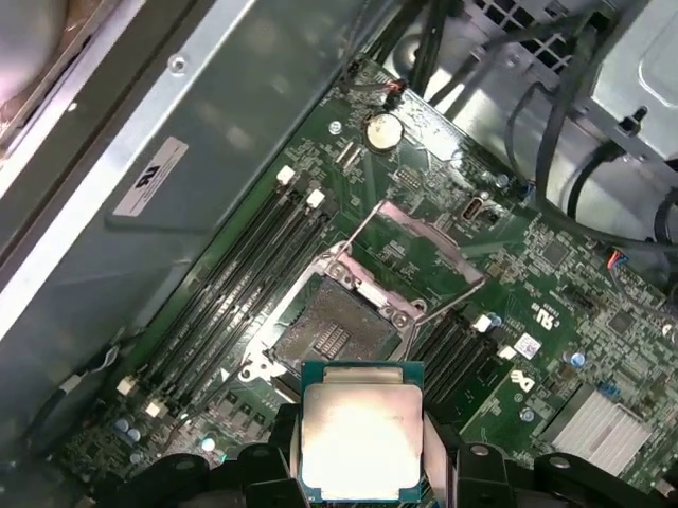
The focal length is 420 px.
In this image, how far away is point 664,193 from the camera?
0.263 metres

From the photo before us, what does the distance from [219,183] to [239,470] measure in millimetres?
132

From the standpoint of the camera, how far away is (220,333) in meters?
0.251

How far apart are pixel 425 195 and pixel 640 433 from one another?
191mm

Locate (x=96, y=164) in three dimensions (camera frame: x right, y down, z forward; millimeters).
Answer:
(-56, -22, 96)

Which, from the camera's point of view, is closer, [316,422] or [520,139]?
[316,422]

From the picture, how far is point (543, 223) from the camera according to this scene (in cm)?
24.9

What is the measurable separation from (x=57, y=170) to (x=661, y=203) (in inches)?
11.36

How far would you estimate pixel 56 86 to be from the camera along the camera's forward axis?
0.266m

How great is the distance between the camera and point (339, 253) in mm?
246

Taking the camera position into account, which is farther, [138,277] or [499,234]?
[499,234]

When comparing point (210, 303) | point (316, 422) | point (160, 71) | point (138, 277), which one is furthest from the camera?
point (210, 303)

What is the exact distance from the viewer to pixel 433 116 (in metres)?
0.246

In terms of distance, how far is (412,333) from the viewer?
0.244 m

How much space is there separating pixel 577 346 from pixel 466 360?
0.070 meters

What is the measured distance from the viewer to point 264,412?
0.255m

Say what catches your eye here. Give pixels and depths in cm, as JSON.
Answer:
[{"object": "bare cpu socket", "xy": [336, 323], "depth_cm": 24.7}]

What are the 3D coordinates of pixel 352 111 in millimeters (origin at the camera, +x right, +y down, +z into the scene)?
(9, -87, 245)
